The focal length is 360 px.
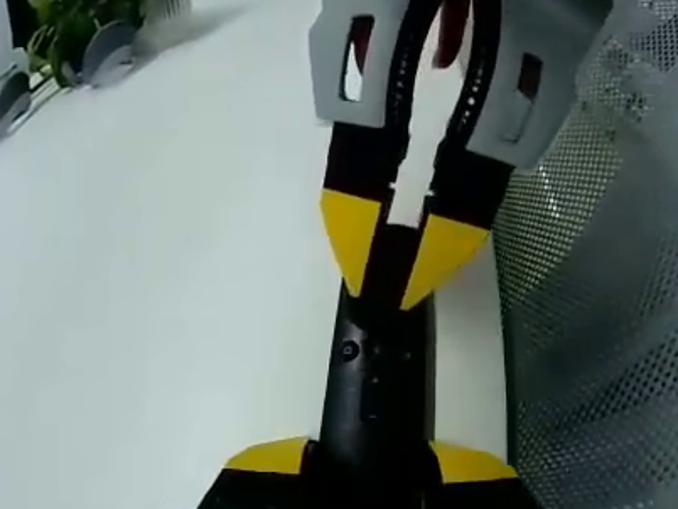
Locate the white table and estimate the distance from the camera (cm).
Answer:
[102, 289], 17.2 cm

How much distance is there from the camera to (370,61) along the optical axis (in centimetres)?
8.9

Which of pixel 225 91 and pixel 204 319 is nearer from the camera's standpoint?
pixel 204 319

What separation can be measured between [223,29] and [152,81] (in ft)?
0.642

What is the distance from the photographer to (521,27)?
0.070m

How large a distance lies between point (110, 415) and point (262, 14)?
63.7 cm

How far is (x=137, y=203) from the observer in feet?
0.703

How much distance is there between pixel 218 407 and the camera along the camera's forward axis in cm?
13.2

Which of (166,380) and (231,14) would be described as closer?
(166,380)

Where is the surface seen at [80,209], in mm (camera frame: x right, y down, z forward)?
(-199, -36, 218)

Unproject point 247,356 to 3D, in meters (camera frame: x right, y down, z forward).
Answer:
(-0.040, 0.043, 0.146)

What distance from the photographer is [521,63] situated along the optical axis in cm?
7.8

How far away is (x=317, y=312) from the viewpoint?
6.20 inches

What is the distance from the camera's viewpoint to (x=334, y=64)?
91 mm

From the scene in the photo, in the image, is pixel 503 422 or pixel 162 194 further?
pixel 162 194

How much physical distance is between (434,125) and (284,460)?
9.46 inches

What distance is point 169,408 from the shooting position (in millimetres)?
132

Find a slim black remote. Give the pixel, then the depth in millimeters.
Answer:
[365, 398], 118 millimeters
